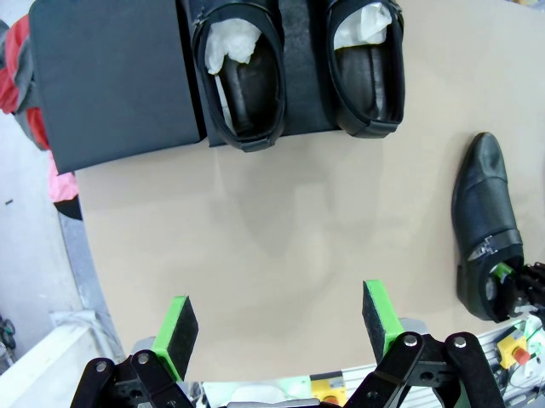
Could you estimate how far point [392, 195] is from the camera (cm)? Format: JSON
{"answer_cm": 40.6}
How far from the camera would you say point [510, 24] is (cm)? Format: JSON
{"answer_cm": 34.5}
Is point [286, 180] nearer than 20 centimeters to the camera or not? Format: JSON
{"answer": false}
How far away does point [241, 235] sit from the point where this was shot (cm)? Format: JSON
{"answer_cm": 42.1}
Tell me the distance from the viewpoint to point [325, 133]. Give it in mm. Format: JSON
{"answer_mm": 393}
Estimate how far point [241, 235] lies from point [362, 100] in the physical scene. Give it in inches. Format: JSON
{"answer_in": 9.4}
